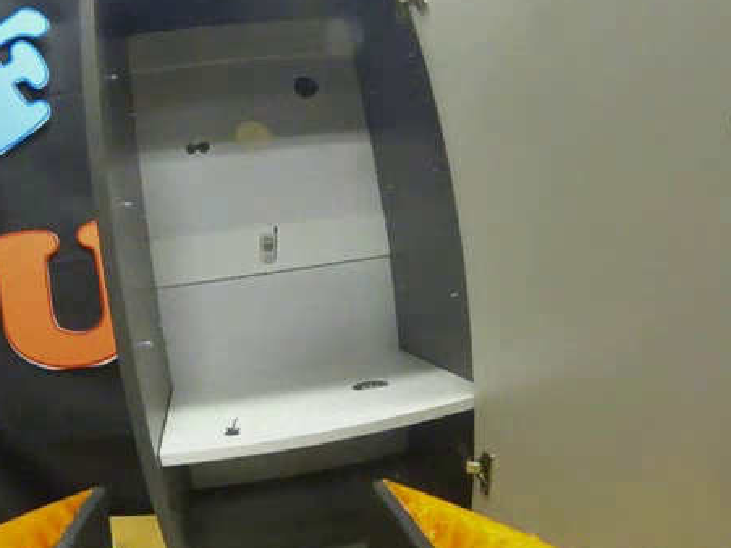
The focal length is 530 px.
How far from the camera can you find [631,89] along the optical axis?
0.28 m

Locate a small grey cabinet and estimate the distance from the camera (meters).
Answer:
[269, 325], 0.725 meters

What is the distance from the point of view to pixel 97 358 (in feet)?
2.68

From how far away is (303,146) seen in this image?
0.74 m

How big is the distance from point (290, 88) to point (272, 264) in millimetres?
308

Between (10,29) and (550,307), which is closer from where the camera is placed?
(550,307)

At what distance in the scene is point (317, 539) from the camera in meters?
0.55

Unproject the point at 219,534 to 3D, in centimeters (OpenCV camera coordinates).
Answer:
(-16.7, 38.0, 56.4)

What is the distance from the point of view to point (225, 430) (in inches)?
19.28

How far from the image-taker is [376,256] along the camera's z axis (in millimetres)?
767

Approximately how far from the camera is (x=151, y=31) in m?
0.65

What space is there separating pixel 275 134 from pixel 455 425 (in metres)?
0.52

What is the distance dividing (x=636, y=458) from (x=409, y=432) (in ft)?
1.63

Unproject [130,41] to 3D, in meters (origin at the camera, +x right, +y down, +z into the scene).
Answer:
(-0.340, -0.410, 0.655)

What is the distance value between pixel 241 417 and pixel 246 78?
1.805 ft

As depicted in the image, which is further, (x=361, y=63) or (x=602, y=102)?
(x=361, y=63)

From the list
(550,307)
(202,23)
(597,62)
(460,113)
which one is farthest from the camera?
(202,23)

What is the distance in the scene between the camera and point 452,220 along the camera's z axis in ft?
1.83
